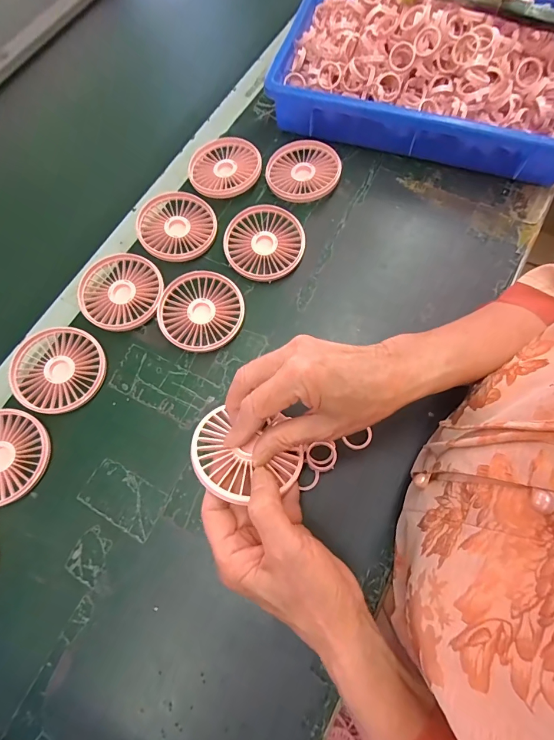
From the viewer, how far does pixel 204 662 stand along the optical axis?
302 mm

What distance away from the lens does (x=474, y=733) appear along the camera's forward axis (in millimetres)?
161

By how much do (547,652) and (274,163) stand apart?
48.2cm

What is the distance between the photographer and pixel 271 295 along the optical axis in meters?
0.406

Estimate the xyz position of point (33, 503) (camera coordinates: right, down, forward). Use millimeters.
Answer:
(-223, 122, 344)

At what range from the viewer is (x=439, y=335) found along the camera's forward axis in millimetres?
280

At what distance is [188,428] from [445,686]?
26.5 centimetres

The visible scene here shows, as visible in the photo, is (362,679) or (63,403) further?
(63,403)

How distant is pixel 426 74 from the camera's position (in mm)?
407

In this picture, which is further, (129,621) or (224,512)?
(129,621)

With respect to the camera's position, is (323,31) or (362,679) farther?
(323,31)

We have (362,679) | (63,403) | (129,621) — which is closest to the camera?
(362,679)

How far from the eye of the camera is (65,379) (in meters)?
0.371

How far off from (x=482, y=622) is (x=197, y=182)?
0.482m

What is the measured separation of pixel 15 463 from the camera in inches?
13.67

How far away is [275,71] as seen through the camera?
438 millimetres

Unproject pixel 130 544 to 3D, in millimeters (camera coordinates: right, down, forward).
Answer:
(-129, 153, 329)

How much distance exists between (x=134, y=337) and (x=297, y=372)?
0.750ft

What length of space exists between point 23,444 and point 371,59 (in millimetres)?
532

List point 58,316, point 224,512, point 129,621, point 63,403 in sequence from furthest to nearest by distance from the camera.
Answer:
point 58,316 → point 63,403 → point 129,621 → point 224,512

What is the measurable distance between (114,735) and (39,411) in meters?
0.271

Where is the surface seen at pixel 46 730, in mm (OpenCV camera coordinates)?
(-176, 275, 286)

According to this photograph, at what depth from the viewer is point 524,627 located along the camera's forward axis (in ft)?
0.540
